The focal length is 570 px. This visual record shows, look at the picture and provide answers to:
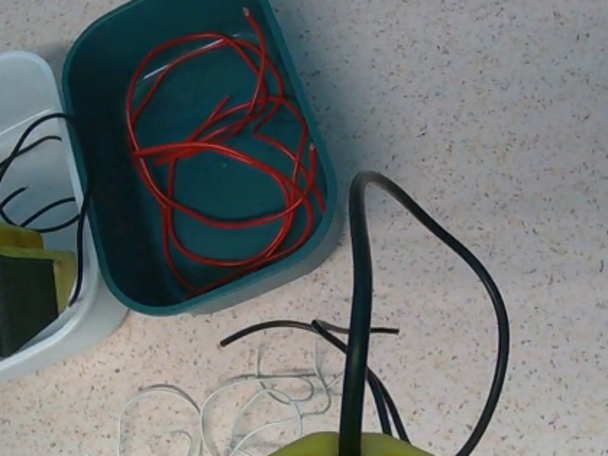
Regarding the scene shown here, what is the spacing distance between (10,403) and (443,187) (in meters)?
0.361

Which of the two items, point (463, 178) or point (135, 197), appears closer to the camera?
point (463, 178)

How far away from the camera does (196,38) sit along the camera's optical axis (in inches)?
18.63

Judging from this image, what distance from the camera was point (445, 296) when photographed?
1.211ft

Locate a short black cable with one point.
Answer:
(293, 323)

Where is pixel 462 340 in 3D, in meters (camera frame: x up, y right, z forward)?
(-0.073, 0.102, 0.357)

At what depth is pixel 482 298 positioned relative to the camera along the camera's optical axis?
0.362 m

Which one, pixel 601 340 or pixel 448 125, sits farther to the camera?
pixel 448 125

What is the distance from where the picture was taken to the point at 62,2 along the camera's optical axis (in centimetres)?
55.6

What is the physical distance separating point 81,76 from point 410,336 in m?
0.311

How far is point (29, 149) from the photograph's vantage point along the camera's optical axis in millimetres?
505

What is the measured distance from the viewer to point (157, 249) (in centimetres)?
43.4

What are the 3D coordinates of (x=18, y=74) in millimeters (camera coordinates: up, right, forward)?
(122, -226, 470)

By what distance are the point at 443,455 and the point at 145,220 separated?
273mm

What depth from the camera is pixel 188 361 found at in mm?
406

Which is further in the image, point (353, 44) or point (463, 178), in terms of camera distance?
point (353, 44)

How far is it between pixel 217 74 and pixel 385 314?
242 mm

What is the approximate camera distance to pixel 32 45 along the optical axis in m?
0.549
